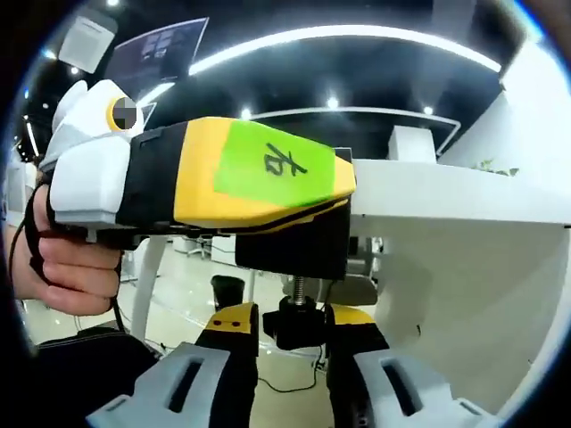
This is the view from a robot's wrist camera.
**Question:** Am I right that the white desk @ x=445, y=193 is closer to the camera than the black knob @ x=286, y=333, or not? True or false?
**Answer:** True.

**Question:** Am I right that the black clamp fixture @ x=289, y=250 is closer to the camera than pixel x=219, y=262, or not? True or false?
**Answer:** True.

**Question:** Am I right that pixel x=169, y=292 is closer to the camera than pixel x=288, y=70, or not? True or false?
**Answer:** True.

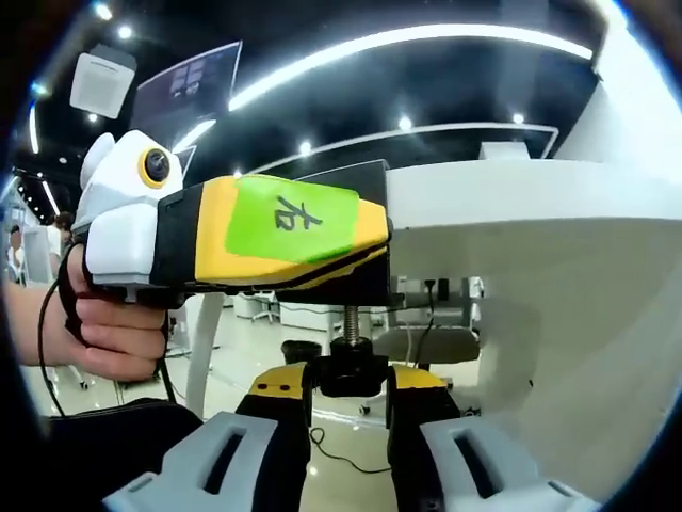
**Question:** Am I right that the black knob @ x=347, y=371 is closer to the camera than pixel x=333, y=93, or not? True or false?
**Answer:** True.

**Question:** Am I right that pixel x=320, y=352 is closer to the camera than the threaded screw @ x=350, y=322, or not? True or false?
**Answer:** False.

**Question:** Am I right that pixel x=461, y=374 is closer to the camera than the fixture @ x=356, y=181, or not? True or false?
**Answer:** False.

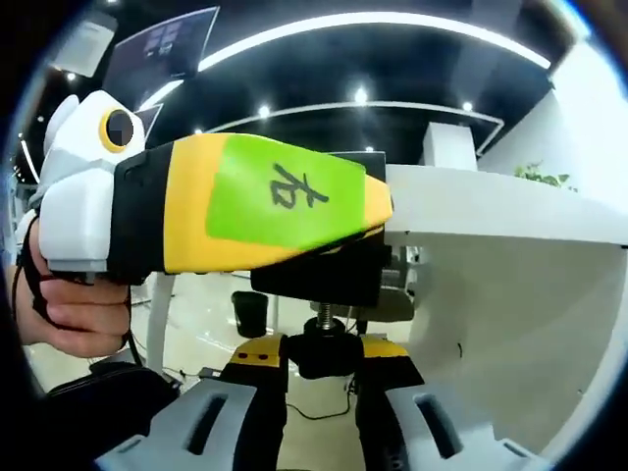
**Question:** Am I right that the white desk @ x=491, y=196 is closer to the camera than pixel x=174, y=128, or not? True or false?
**Answer:** True.

**Question:** Am I right that pixel x=461, y=112 is closer to the camera than pixel x=292, y=114, or not? True or false?
**Answer:** True.

**Question:** Am I right that pixel x=219, y=320 is closer to the camera than pixel x=282, y=91, or not? True or false?
**Answer:** True.

